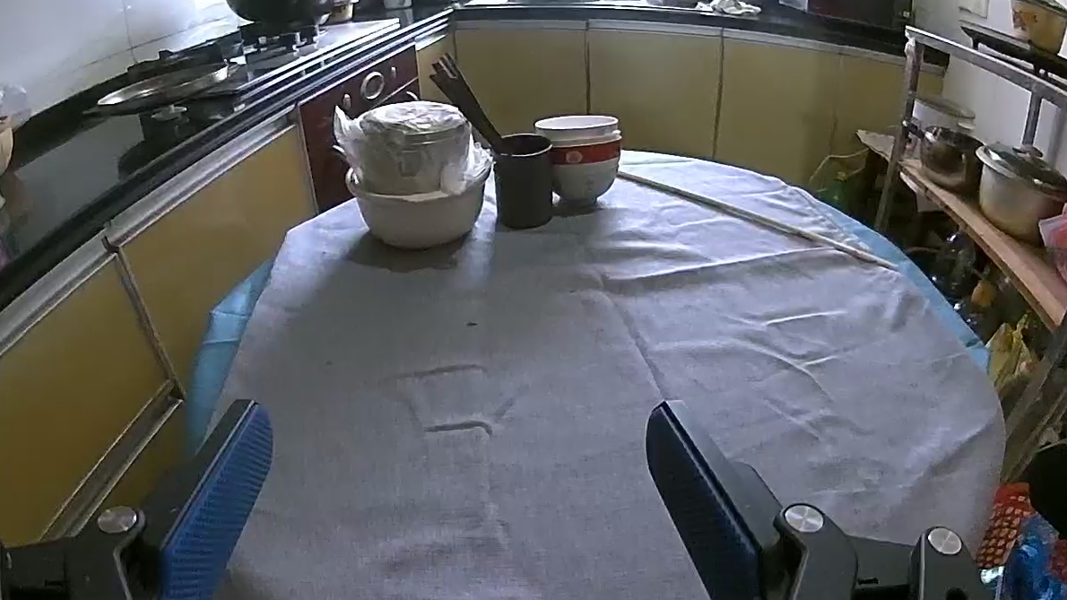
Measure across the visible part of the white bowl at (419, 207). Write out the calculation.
True size ≈ 14.4 cm
Opposite edges: (364, 219), (482, 201)
Apparent size = √((482 - 364)² + (219 - 201)²) = 119 px
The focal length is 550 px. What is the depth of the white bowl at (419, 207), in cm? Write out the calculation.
Depth = focal length × true size / apparent size = 550 × 14.4 / 119 = 66.6 cm
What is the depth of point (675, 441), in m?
0.098
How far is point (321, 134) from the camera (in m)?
0.945
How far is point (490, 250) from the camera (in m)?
0.657
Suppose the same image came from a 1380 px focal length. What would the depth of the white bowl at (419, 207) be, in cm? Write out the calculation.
Depth = focal length × true size / apparent size = 1380 × 14.4 / 119 = 167.0 cm
